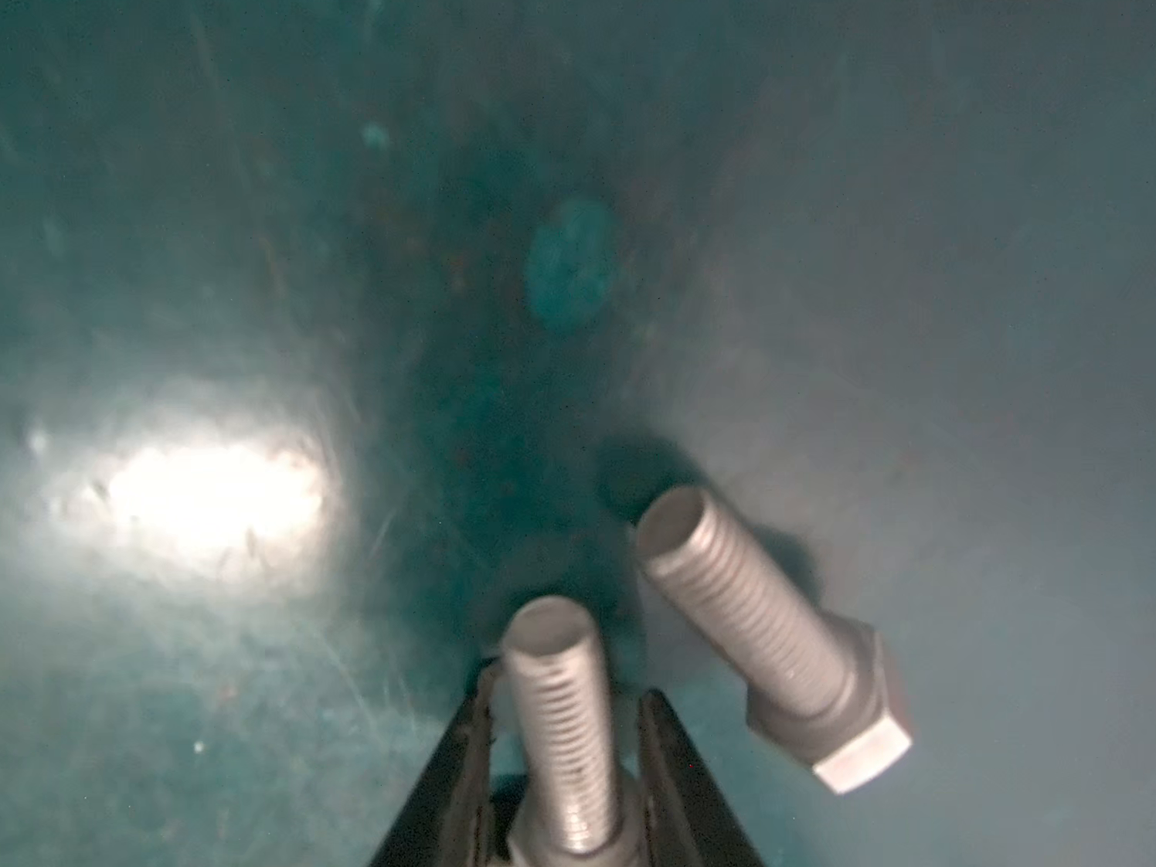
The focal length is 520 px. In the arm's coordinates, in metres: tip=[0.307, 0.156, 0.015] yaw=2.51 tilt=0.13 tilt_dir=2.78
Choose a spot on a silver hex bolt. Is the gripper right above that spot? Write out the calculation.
Silver hex bolt: pixel (559, 724)
Spot straight below the gripper: (554, 724)
Offset right in the image ≈ 0.000 m
Offset up in the image ≈ 0.011 m
Image right, in the arm's axes = (cos(yaw), sin(yaw)) = (cos(2.51), sin(2.51)) = (-0.807, 0.590)
Image up, in the arm's axes = (-sin(yaw), cos(yaw)) = (-0.590, -0.807)
Move = offset right * image right + offset up * image up = 0.000 * (-0.807, 0.590) + 0.011 * (-0.590, -0.807) = (-0.006, -0.009) m
Goal = tip + move = (0.307, 0.156) + (-0.006, -0.009) = (0.301, 0.147) m
Distance to move = sqrt((-0.006)^2 + (-0.009)^2) = 0.011 m
Lined up (within 0.02 m)? 0.011 < 0.02, so yes
